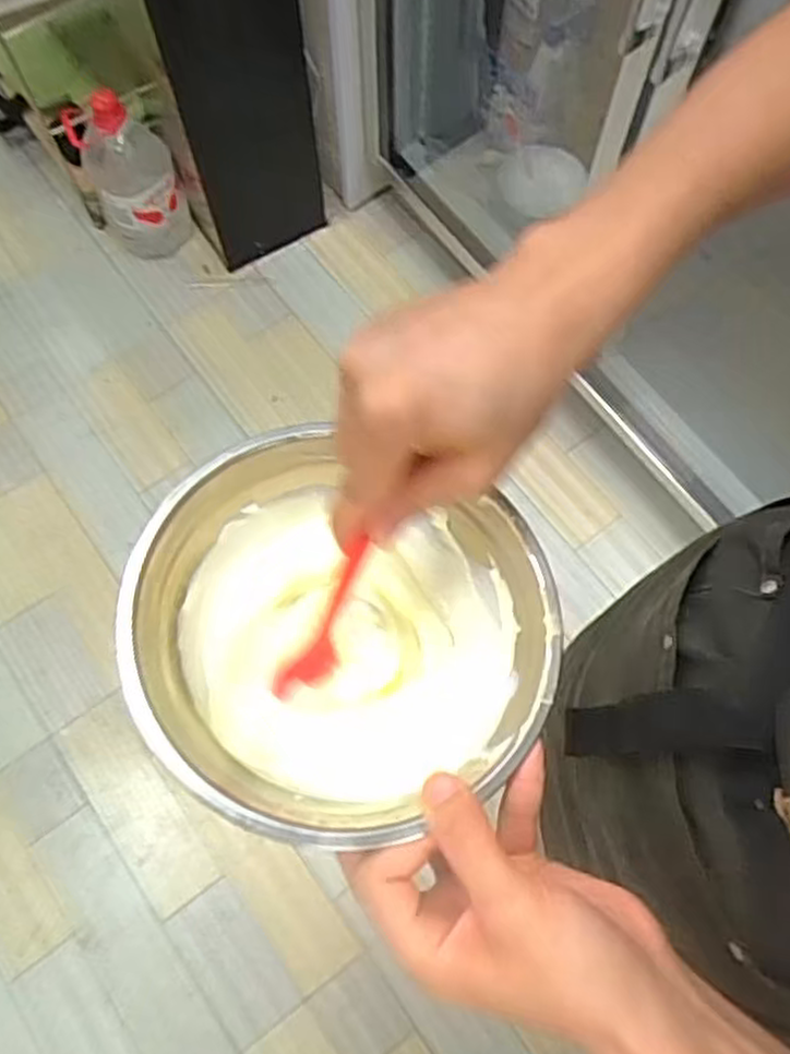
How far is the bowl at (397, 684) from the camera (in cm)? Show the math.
Edges: (114, 639), (563, 639)
True size ≈ 21.5 cm
Apparent size = 563 - 114 = 449 px
Focal length ≈ 800 px
Depth = focal length × true size / apparent size = 800 × 21.5 / 449 = 38.3 cm
